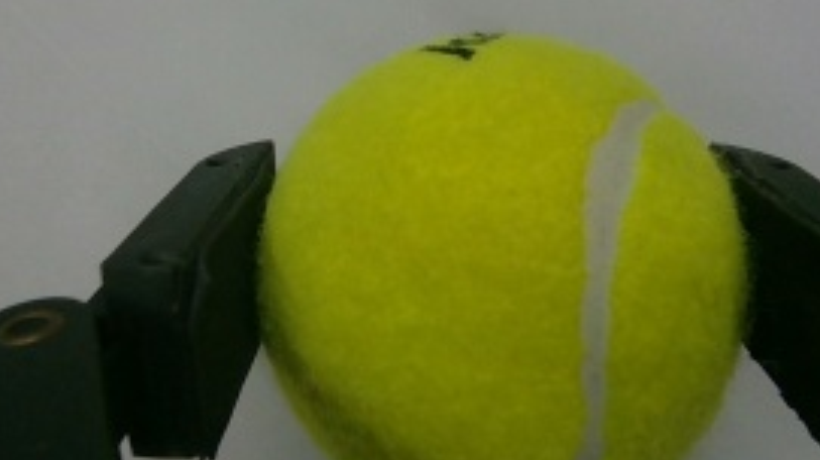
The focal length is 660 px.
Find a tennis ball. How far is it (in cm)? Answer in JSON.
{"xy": [500, 276], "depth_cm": 6.7}
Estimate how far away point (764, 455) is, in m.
0.124
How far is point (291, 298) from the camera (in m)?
0.077
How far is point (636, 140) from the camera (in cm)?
7.3
